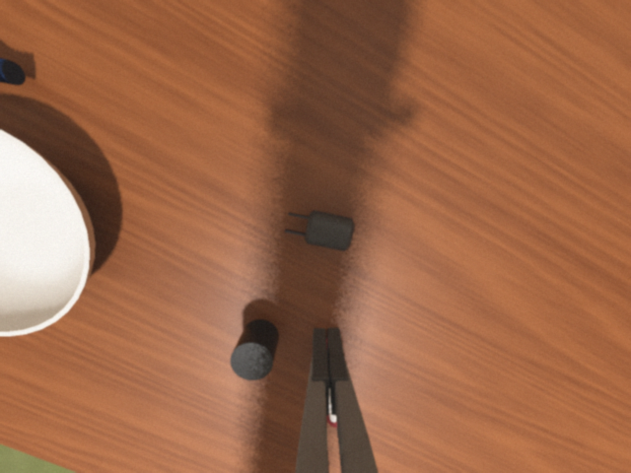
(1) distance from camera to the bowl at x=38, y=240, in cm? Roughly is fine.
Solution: Approximately 19 centimeters.
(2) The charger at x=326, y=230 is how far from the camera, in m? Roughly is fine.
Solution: Approximately 0.17 meters.
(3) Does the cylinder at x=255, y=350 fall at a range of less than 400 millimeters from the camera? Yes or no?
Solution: Yes.
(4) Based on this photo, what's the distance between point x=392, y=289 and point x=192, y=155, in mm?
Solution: Approximately 183 millimeters.
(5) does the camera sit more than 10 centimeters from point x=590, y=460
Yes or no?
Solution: Yes.
